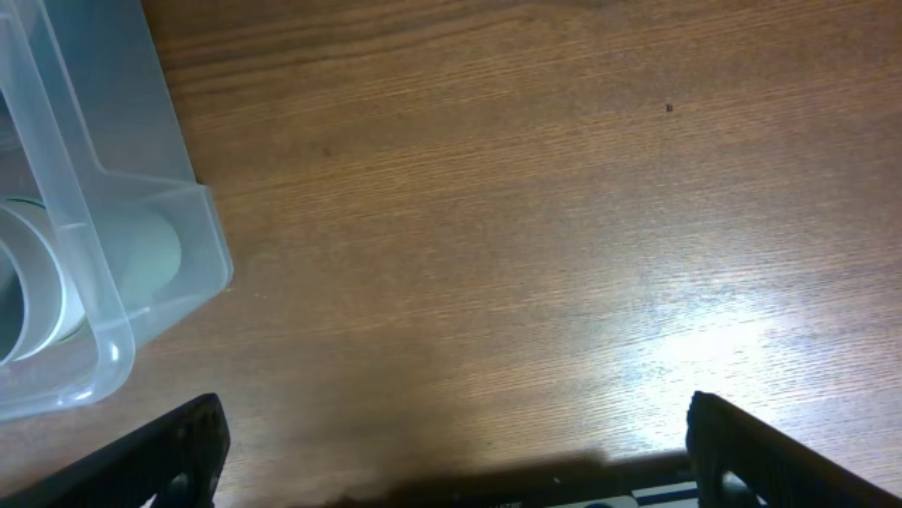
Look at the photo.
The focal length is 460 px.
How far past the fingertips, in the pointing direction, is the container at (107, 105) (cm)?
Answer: 22.8 centimeters
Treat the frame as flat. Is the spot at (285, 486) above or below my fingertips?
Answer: below
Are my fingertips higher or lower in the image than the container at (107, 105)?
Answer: lower
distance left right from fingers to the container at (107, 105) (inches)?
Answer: left: 8.6 inches
